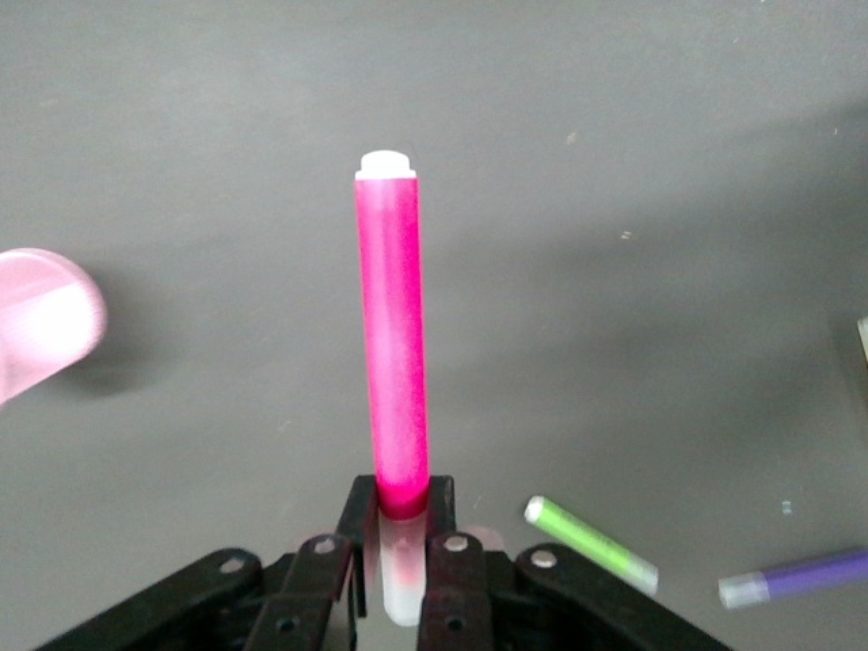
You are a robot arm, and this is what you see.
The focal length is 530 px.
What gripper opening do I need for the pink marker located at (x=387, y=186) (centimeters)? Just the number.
1.5
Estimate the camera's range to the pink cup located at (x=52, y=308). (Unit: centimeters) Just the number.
31.5
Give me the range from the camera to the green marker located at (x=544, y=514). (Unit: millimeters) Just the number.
406
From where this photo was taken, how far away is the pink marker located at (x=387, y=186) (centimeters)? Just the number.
12.2
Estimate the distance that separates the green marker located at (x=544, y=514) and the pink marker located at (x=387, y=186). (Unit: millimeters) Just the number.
347
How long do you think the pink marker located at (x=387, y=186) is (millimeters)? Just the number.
98
